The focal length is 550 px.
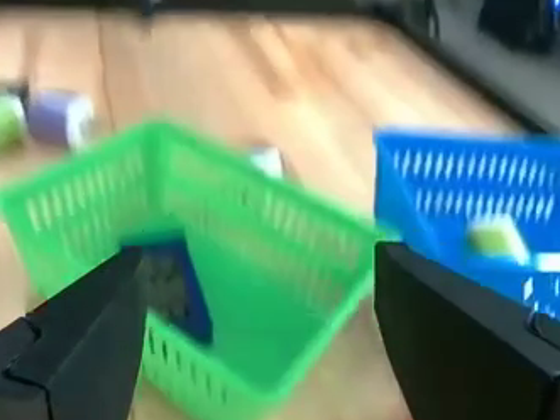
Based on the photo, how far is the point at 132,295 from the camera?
91 millimetres

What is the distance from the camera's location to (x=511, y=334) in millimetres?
73

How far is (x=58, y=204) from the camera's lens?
0.248 metres

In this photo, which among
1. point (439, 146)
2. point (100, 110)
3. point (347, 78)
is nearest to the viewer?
point (439, 146)

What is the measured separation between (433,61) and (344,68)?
0.113 m

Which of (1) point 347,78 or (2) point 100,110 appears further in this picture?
(1) point 347,78

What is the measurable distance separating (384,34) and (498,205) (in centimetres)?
35.7

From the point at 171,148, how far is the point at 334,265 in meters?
0.104

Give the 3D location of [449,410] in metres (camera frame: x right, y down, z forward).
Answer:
(0.024, 0.029, 0.084)

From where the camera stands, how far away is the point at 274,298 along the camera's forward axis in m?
0.286

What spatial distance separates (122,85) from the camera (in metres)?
0.451

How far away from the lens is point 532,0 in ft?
10.429

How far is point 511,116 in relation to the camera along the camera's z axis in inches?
20.12

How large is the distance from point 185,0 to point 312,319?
1.491 ft

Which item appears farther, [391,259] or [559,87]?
[559,87]

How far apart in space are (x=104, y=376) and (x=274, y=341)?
194 mm

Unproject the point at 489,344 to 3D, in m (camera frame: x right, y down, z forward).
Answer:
(0.026, 0.017, 0.073)

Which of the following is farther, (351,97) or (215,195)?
(351,97)

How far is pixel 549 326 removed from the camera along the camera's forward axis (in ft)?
0.246

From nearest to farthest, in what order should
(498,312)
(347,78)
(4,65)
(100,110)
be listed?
(498,312), (100,110), (4,65), (347,78)

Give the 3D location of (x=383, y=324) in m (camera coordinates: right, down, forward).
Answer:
(0.018, 0.021, 0.104)

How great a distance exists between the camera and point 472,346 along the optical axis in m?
0.076

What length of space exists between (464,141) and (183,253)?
182 mm
